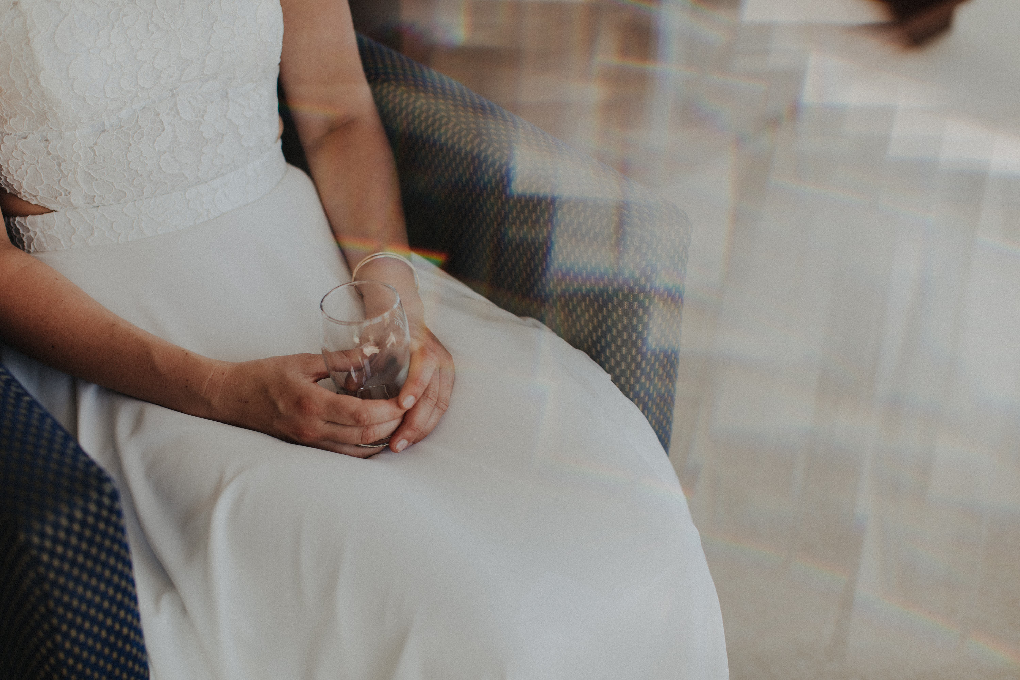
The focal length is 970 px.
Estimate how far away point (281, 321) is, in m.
0.823
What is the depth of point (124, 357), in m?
0.744
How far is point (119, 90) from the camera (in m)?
0.787
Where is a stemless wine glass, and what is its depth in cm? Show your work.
Position in the image: (366, 342)
Opposite edges: (358, 282), (381, 446)
Size in the image = √((381 − 358)² + (446 − 282)²) = 166 px
Physical size ≈ 12.1 cm
Distance = focal length × physical size / size in the image = 970 × 12.1 / 166 = 70.7 cm
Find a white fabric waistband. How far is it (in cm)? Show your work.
Position in the image: (149, 211)
Opposite edges: (16, 244), (286, 170)
Size in the image = √((286 − 16)² + (244 − 170)²) = 280 px
Physical size ≈ 24.2 cm
Distance = focal length × physical size / size in the image = 970 × 24.2 / 280 = 83.8 cm
